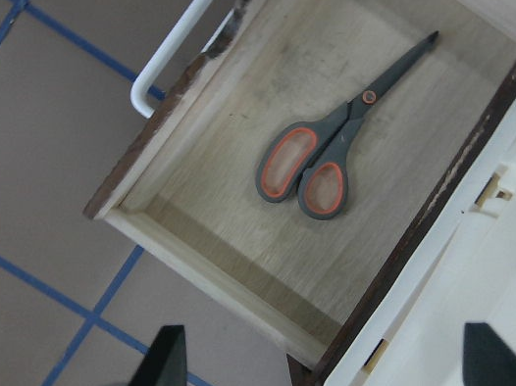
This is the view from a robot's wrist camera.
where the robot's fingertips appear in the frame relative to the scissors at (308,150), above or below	below
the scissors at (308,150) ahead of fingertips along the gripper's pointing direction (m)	0.220
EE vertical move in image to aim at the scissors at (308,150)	up
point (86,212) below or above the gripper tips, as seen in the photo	above
